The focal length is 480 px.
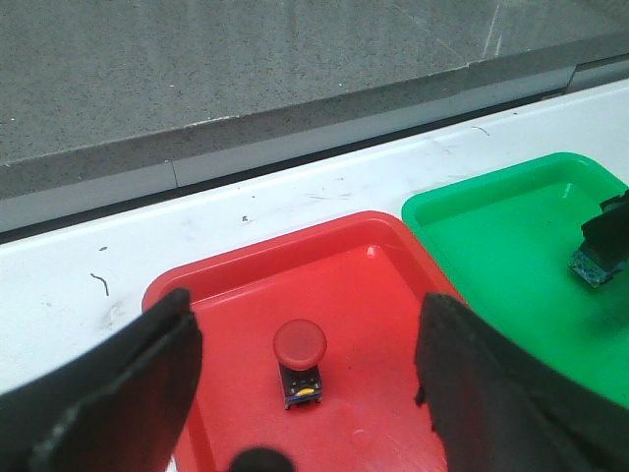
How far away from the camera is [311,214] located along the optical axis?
54.2 cm

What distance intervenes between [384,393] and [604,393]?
18.1cm

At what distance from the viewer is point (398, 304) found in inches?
17.97

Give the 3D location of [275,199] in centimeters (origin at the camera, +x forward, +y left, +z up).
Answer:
(55.9, 4.6, 1.8)

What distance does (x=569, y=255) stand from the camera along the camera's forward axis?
505 mm

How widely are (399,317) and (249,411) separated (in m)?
0.157

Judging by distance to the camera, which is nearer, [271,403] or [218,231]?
[271,403]

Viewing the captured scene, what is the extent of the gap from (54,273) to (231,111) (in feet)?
0.783

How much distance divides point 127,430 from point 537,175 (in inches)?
22.58

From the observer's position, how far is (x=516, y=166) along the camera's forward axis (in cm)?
56.2

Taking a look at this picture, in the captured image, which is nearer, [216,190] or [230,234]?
[230,234]

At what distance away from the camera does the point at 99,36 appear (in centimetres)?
61.9

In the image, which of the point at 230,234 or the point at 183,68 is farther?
the point at 183,68

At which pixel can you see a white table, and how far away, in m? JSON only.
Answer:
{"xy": [198, 237], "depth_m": 0.514}

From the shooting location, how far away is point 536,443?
69mm

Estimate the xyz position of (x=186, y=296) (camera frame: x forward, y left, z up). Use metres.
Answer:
(0.102, 0.027, -0.017)

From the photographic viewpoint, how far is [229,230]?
52.2 centimetres

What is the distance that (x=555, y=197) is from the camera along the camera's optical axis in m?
0.569
